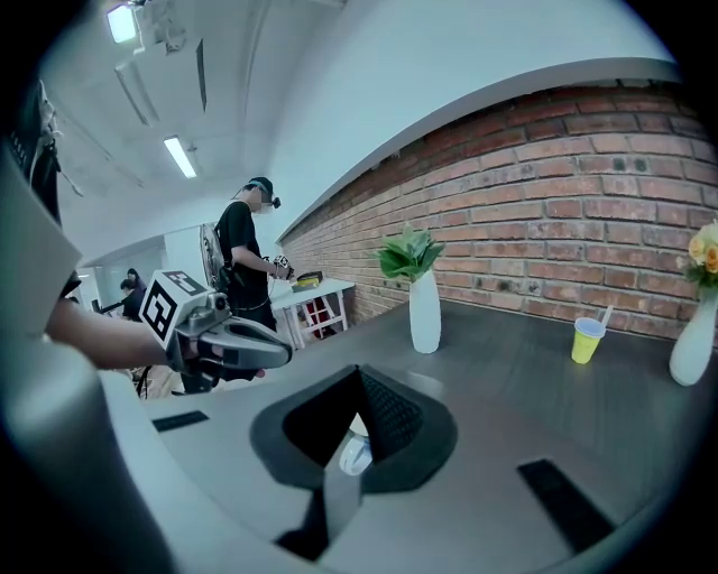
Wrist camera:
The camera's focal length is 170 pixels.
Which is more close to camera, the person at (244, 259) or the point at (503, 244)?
point at (503, 244)
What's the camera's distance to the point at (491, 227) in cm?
46.3
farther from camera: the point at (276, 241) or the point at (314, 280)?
point at (276, 241)
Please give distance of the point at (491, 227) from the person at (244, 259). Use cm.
105.6
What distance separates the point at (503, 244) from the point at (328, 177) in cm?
102.2
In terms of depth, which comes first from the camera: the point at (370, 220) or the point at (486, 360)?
point at (486, 360)
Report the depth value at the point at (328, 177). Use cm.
98.5
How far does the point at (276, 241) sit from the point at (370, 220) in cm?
296.8
